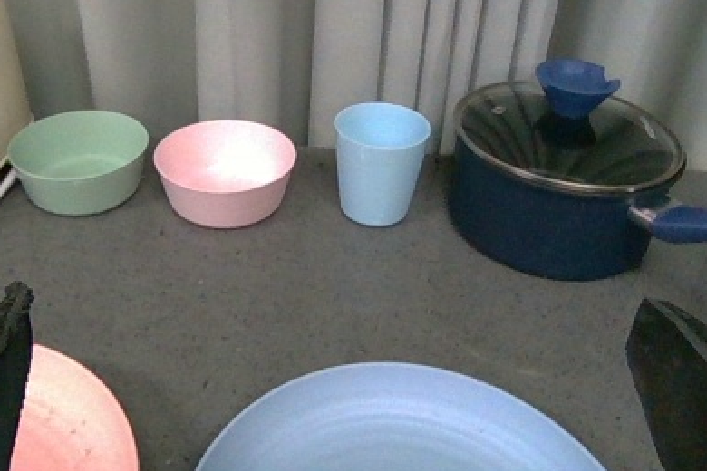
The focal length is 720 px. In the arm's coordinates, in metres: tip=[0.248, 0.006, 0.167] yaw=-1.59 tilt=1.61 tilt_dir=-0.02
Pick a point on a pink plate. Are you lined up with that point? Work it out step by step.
Pink plate: pixel (75, 437)
Spot straight below the gripper: below the picture
Offset right in the picture ~ -0.119 m
Offset up in the picture ~ 0.194 m
Picture right, in the arm's axes = (cos(yaw), sin(yaw)) = (cos(-1.59), sin(-1.59)) = (-0.019, -1.000)
Picture up, in the arm's axes = (-sin(yaw), cos(yaw)) = (1.000, -0.019)
Move = offset right * picture right + offset up * picture up = -0.119 * (-0.019, -1.000) + 0.194 * (1.000, -0.019) = (0.196, 0.115) m
Target = tip + move = (0.248, 0.006) + (0.196, 0.115) = (0.444, 0.121) m
Distance to move = sqrt(0.196**2 + 0.115**2) = 0.227 m
Lined up (within 0.02 m)? 0.227 >= 0.02, so no
